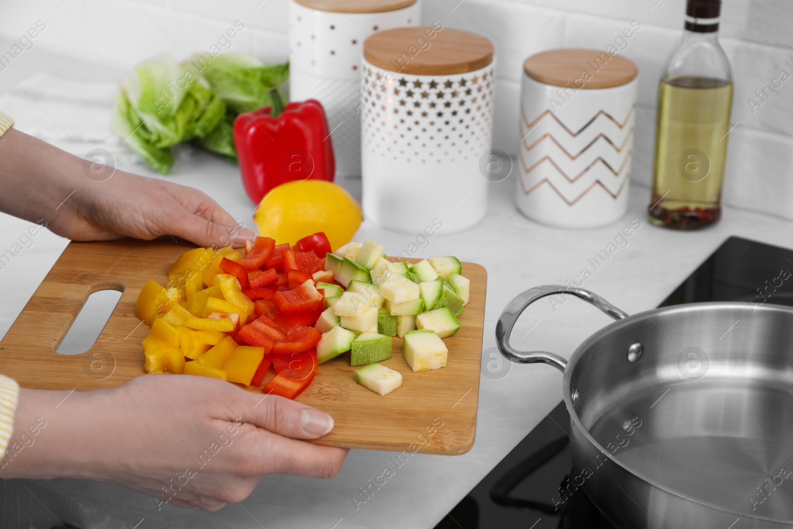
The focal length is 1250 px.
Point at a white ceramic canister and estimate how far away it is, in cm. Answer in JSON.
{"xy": [426, 128], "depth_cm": 100.3}
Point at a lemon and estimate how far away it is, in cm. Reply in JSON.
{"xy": [309, 212], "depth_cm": 98.3}
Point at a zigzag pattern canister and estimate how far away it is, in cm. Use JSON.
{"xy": [576, 150], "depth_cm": 101.0}
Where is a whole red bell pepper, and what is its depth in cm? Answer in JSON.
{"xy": [283, 146], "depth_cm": 107.5}
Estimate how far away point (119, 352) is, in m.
0.828
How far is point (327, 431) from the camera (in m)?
0.758
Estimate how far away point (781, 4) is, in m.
0.989
